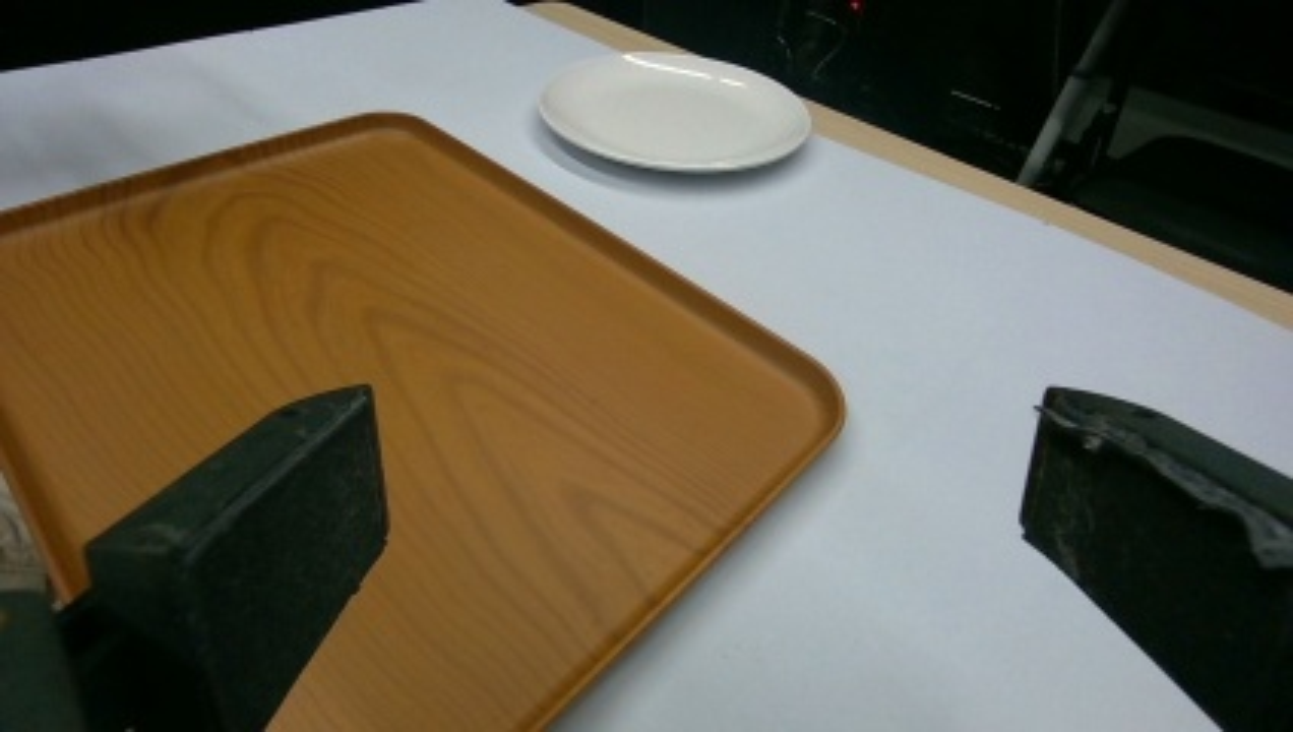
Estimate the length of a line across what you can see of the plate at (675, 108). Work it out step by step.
True size ~ 19.9 cm
Edges: (541, 112), (809, 112)
Size in pixels = 809 - 541 = 268 px
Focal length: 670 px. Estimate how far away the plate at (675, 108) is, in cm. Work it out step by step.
Depth = focal length * true size / size in pixels = 670 * 19.9 / 268 = 49.7 cm
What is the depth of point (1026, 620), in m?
0.230
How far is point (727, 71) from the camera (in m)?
0.544
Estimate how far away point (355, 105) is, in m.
0.483
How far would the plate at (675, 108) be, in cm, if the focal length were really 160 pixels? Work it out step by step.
Depth = focal length * true size / size in pixels = 160 * 19.9 / 268 = 11.9 cm
